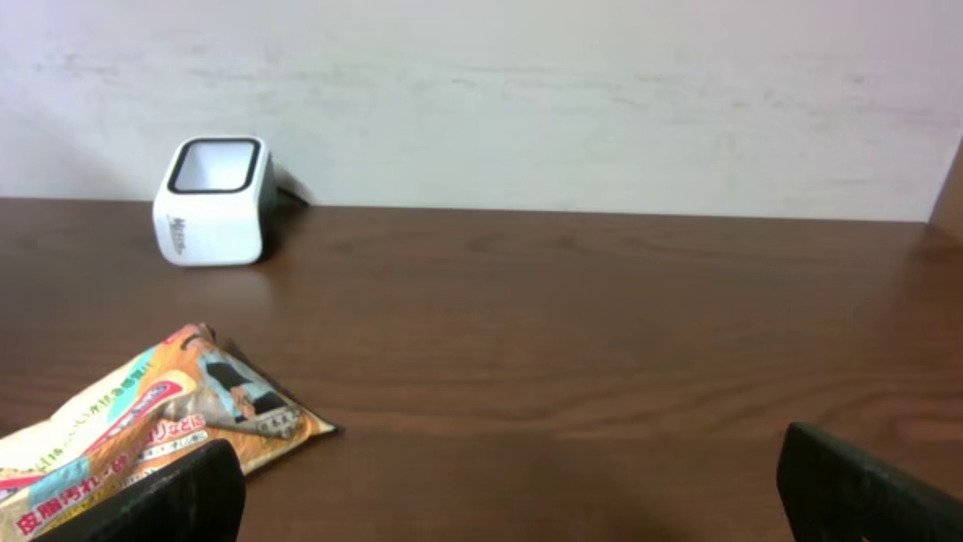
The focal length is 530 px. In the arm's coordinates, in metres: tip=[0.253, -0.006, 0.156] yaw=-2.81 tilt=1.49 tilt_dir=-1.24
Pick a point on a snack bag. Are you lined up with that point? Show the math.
Snack bag: at (185, 396)
Going straight down, the gripper lands: below the picture
Error right in the picture ≈ -0.166 m
Error up in the picture ≈ 0.149 m
Picture right, in the arm's axes = (cos(yaw), sin(yaw)) = (cos(-2.81), sin(-2.81)) = (-0.946, -0.326)
Picture up, in the arm's axes = (-sin(yaw), cos(yaw)) = (0.326, -0.946)
Move = error right * picture right + error up * picture up = -0.166 * (-0.946, -0.326) + 0.149 * (0.326, -0.946) = (0.206, -0.087) m
New position = tip + move = (0.253, -0.006) + (0.206, -0.087) = (0.459, -0.093) m
Length of the move = sqrt(0.206^2 + (-0.087)^2) = 0.224 m
Lined up (within 0.02 m)? 0.224 >= 0.02, so no
